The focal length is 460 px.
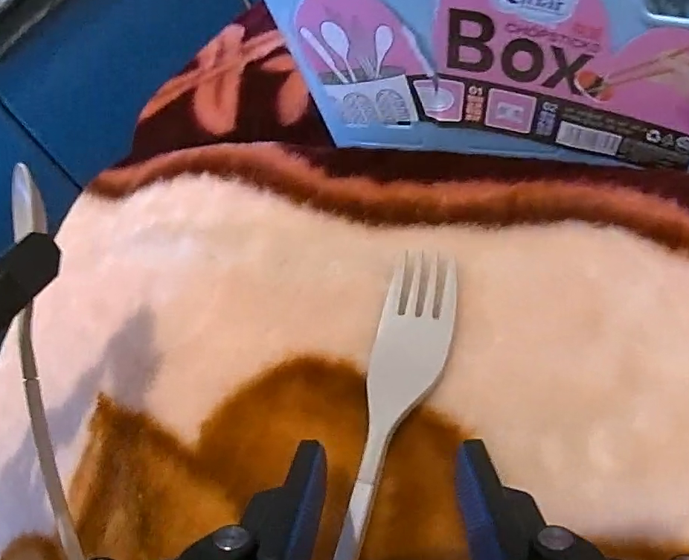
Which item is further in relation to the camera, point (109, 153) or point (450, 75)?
point (109, 153)

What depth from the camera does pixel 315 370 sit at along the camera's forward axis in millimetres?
154

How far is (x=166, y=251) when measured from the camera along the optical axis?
8.74 inches

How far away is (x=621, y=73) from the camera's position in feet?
0.422

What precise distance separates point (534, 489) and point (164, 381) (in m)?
0.147

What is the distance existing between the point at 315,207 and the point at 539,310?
0.343ft

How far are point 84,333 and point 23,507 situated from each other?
0.102m

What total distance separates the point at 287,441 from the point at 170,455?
53mm

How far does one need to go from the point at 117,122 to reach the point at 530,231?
2.183ft

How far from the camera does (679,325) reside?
0.116 metres

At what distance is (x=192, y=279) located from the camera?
203 mm

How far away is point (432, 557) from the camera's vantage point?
108 millimetres

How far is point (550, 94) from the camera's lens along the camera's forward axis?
150 mm

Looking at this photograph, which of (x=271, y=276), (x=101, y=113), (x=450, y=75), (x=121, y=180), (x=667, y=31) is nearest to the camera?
(x=667, y=31)

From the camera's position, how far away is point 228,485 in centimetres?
14.3

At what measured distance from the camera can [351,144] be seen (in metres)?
0.222

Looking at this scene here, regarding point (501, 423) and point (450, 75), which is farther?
point (450, 75)

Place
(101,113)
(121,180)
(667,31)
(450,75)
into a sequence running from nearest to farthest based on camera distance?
(667,31)
(450,75)
(121,180)
(101,113)

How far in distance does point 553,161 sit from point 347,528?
0.158m

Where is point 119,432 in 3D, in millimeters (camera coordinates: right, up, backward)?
(-100, -63, -174)

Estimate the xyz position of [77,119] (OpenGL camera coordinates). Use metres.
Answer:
(-0.404, 0.251, -0.574)

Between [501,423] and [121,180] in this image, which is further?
[121,180]

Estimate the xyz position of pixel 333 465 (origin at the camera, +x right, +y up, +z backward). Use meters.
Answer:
(-0.004, -0.057, -0.133)
